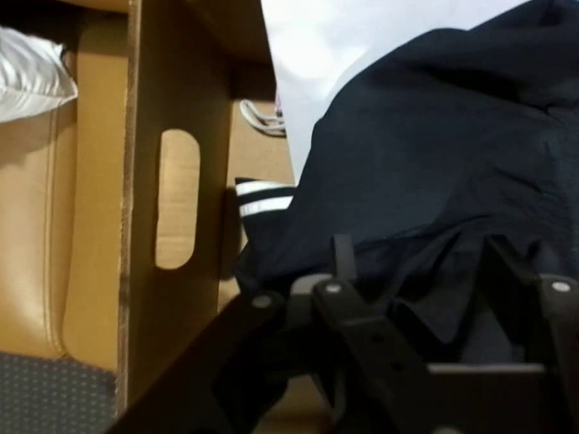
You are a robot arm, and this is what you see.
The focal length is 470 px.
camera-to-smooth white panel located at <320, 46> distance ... 29.6 centimeters.
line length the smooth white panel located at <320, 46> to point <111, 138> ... 44.3 centimeters.
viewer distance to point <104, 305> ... 70.1 centimeters.
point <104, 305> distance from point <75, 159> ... 20.8 centimeters.
